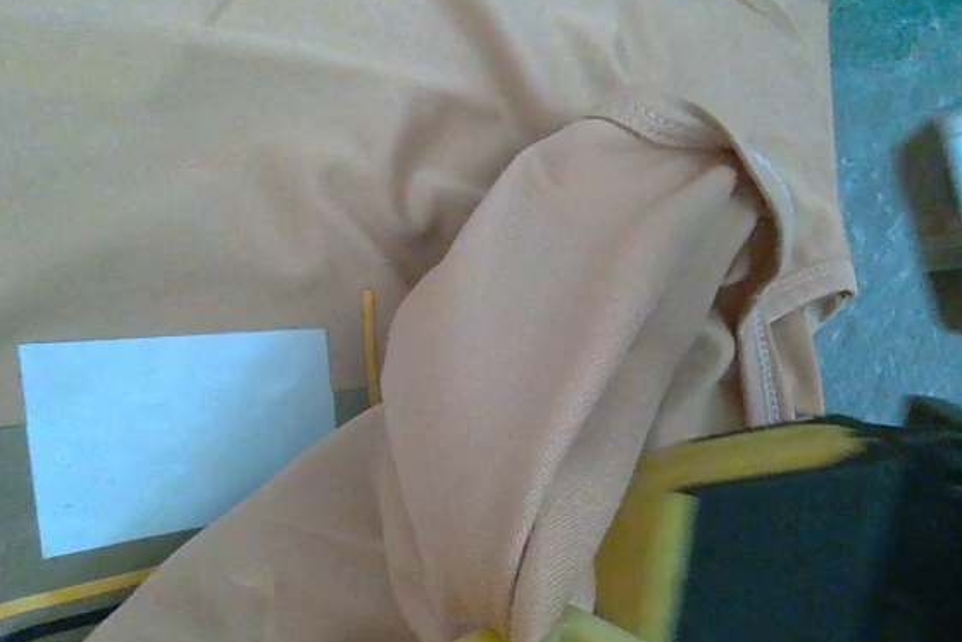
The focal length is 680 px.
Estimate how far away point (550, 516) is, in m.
0.09
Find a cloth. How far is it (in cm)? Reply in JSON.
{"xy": [183, 116], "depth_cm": 14.2}
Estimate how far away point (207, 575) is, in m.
0.14
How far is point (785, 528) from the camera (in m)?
0.11
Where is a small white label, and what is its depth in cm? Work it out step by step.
Location: (152, 430)
Opposite edges: (172, 337), (193, 526)
Span in the image = √((193 − 172)² + (526 − 337)²) = 190 px
Physical span ≈ 4.1 cm
Distance from the camera = focal length × physical span / span in the image = 680 × 4.1 / 190 = 14.7 cm
